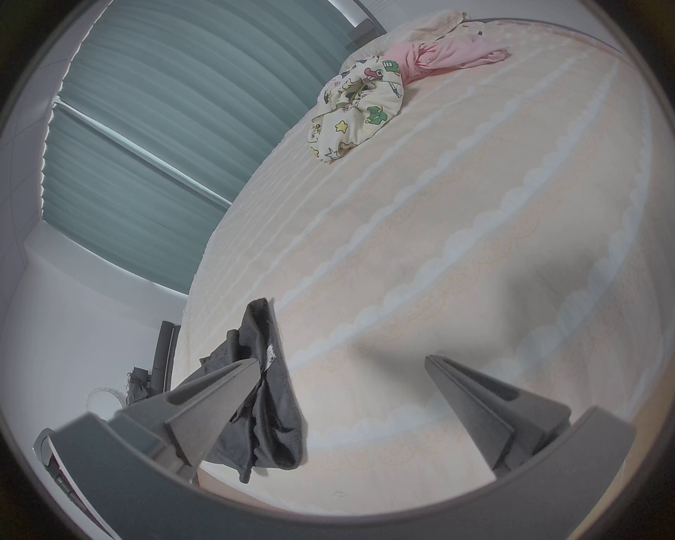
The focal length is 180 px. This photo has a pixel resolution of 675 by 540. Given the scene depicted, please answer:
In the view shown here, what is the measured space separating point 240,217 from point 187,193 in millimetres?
1234

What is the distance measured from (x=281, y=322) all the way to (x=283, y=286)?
4.9cm

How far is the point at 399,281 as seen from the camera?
13.3 centimetres

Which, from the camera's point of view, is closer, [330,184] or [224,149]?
[330,184]

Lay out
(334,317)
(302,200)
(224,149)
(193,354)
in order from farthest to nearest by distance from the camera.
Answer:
(224,149), (193,354), (302,200), (334,317)

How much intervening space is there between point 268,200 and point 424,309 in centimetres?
48.3

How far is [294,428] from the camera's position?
0.127 m

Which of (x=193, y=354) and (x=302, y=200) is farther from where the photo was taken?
(x=193, y=354)

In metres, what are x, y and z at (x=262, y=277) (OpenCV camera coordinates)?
(-0.124, 0.011, 0.290)

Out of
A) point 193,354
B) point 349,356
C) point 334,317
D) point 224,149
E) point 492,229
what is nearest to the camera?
point 492,229

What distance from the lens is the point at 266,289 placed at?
0.263 m

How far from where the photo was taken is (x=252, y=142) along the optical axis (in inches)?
46.62

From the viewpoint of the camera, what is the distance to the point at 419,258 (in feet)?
0.421

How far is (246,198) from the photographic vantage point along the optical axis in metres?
0.762

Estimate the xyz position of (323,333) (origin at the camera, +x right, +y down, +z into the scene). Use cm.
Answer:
(-1.3, 5.7, 16.2)

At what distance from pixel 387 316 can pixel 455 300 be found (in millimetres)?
48

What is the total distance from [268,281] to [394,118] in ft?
1.060

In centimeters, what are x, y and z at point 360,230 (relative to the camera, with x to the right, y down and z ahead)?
(2.4, -4.1, 18.0)

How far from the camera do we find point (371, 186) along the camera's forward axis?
0.196 metres

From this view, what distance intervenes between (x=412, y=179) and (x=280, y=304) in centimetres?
20.7

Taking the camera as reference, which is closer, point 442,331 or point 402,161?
point 442,331

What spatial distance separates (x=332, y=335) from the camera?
0.153 meters

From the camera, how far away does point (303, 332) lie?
178 mm
